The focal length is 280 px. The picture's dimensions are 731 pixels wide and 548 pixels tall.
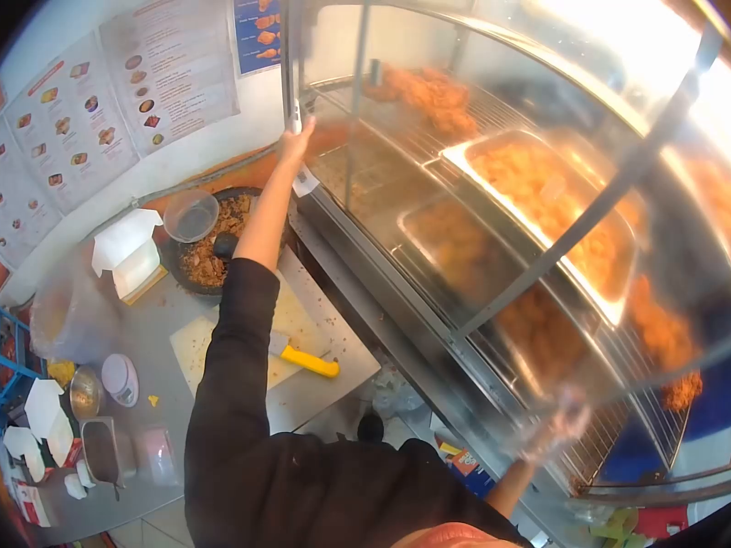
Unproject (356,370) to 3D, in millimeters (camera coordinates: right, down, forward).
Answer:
(-22, 223, 626)

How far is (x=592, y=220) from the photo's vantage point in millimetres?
183

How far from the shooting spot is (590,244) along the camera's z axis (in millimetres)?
366

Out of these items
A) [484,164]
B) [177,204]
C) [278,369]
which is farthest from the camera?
[177,204]

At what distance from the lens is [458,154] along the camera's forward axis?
336mm

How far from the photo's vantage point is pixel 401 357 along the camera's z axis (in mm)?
635

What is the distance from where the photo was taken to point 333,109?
528mm

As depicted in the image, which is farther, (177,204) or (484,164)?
(177,204)

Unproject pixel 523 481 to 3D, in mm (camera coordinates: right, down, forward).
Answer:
(243, 320, 294)

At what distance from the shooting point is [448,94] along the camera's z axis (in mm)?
480

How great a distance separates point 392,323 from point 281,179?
1.359 feet

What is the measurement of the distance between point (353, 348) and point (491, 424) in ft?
1.27

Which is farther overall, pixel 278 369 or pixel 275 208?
pixel 278 369

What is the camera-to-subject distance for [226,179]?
2.478 feet

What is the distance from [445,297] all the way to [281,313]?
380 mm

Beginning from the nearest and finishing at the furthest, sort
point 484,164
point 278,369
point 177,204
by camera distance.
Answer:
point 484,164 → point 278,369 → point 177,204

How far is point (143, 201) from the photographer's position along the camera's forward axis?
1.987 ft

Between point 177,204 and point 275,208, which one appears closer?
point 275,208

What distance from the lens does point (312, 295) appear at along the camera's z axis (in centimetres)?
69.7

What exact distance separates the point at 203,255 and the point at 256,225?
0.43 m

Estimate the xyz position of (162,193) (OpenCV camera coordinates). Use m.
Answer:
(-0.594, -0.240, 0.640)

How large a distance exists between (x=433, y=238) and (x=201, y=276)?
57.4 cm

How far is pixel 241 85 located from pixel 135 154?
1.091 feet
